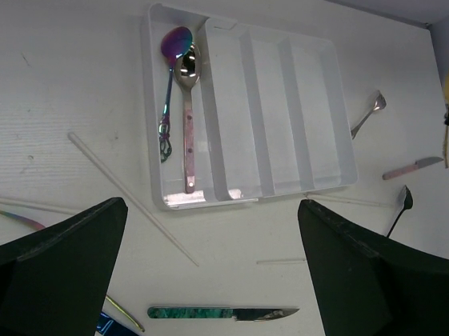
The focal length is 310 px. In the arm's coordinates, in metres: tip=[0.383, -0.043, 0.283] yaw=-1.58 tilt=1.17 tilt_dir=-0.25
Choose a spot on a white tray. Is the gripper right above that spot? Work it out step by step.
White tray: pixel (272, 136)
Going straight down, the gripper lands at: (114, 226)
Offset right in the image ≈ 0.232 m
Offset up in the image ≈ 0.147 m
Image right, in the arm's axes = (cos(yaw), sin(yaw)) = (cos(-1.58), sin(-1.58)) = (-0.009, -1.000)
Image up, in the arm's axes = (-sin(yaw), cos(yaw)) = (1.000, -0.009)
Move = offset right × image right + offset up × image up = 0.232 × (-0.009, -1.000) + 0.147 × (1.000, -0.009) = (0.145, -0.233) m
Target = tip + move = (0.383, -0.043) + (0.145, -0.233) = (0.528, -0.276) m
Length of the move = √(0.145² + (-0.233)²) = 0.274 m
Lined up (within 0.02 m)? 0.274 ≥ 0.02, so no
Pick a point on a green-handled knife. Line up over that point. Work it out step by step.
Green-handled knife: pixel (155, 312)
Going straight down, the gripper lands at: (114, 226)
Offset right in the image ≈ 0.054 m
Offset up in the image ≈ -0.102 m
Image right, in the arm's axes = (cos(yaw), sin(yaw)) = (cos(-1.58), sin(-1.58)) = (-0.009, -1.000)
Image up, in the arm's axes = (-sin(yaw), cos(yaw)) = (1.000, -0.009)
Move = offset right × image right + offset up × image up = 0.054 × (-0.009, -1.000) + (-0.102) × (1.000, -0.009) = (-0.102, -0.053) m
Target = tip + move = (0.383, -0.043) + (-0.102, -0.053) = (0.281, -0.096) m
Length of the move = √((-0.102)² + (-0.053)²) = 0.115 m
Lined up already (within 0.02 m)? 0.115 ≥ 0.02, so no
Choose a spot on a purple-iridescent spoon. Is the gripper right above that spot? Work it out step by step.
Purple-iridescent spoon: pixel (176, 43)
Going straight down, the gripper lands at: (114, 226)
Offset right in the image ≈ 0.054 m
Offset up in the image ≈ 0.242 m
Image right, in the arm's axes = (cos(yaw), sin(yaw)) = (cos(-1.58), sin(-1.58)) = (-0.009, -1.000)
Image up, in the arm's axes = (-sin(yaw), cos(yaw)) = (1.000, -0.009)
Move = offset right × image right + offset up × image up = 0.054 × (-0.009, -1.000) + 0.242 × (1.000, -0.009) = (0.242, -0.056) m
Target = tip + move = (0.383, -0.043) + (0.242, -0.056) = (0.625, -0.099) m
Length of the move = √(0.242² + (-0.056)²) = 0.248 m
Lined up (within 0.02 m)? 0.248 ≥ 0.02, so no
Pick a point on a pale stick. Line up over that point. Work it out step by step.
Pale stick: pixel (71, 135)
Going straight down, the gripper lands at: (114, 226)
Offset right in the image ≈ -0.058 m
Offset up in the image ≈ 0.102 m
Image right, in the arm's axes = (cos(yaw), sin(yaw)) = (cos(-1.58), sin(-1.58)) = (-0.009, -1.000)
Image up, in the arm's axes = (-sin(yaw), cos(yaw)) = (1.000, -0.009)
Move = offset right × image right + offset up × image up = -0.058 × (-0.009, -1.000) + 0.102 × (1.000, -0.009) = (0.103, 0.057) m
Target = tip + move = (0.383, -0.043) + (0.103, 0.057) = (0.486, 0.014) m
Length of the move = √(0.103² + 0.057²) = 0.118 m
Lined up already (within 0.02 m)? 0.118 ≥ 0.02, so no
